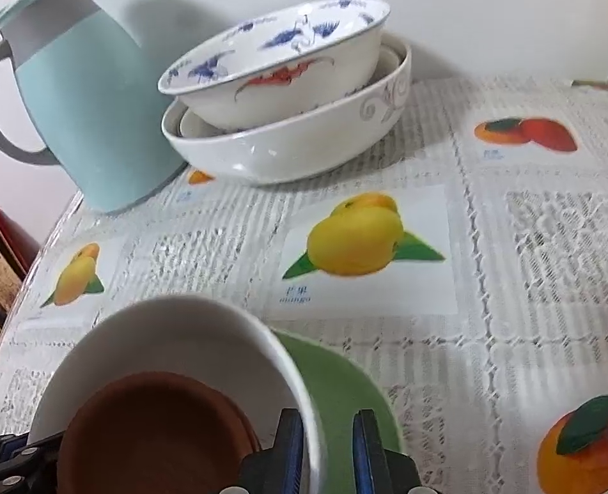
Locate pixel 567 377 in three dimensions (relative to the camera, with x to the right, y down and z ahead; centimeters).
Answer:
(11.8, 5.3, 14.0)

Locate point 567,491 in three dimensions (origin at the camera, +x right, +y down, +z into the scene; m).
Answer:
(0.105, 0.092, 0.108)

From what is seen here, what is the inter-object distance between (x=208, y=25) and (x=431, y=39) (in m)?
0.222

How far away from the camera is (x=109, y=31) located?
0.909ft

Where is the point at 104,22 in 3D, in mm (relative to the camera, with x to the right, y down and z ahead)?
(-172, -204, 272)

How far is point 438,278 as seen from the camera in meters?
0.194

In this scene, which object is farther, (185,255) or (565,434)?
(185,255)

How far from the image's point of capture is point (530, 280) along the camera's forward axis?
17.8 centimetres

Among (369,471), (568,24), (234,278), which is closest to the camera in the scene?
(369,471)

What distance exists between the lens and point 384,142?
0.295 m

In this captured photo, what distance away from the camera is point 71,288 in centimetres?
29.5

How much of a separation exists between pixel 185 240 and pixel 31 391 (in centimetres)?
16.9

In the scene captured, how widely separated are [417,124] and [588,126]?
0.149 m

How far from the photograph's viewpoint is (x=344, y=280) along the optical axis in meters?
0.208

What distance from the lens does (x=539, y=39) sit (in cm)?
31.2

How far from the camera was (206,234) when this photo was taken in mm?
278

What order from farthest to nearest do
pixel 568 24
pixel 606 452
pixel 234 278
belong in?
pixel 568 24 > pixel 234 278 > pixel 606 452

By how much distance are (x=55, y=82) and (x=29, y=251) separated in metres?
0.511

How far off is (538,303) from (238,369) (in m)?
0.145

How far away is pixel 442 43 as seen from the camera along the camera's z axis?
34.2 cm

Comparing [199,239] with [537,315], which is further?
[199,239]

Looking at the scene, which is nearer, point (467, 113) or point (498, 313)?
point (498, 313)

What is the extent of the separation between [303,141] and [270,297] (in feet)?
0.308
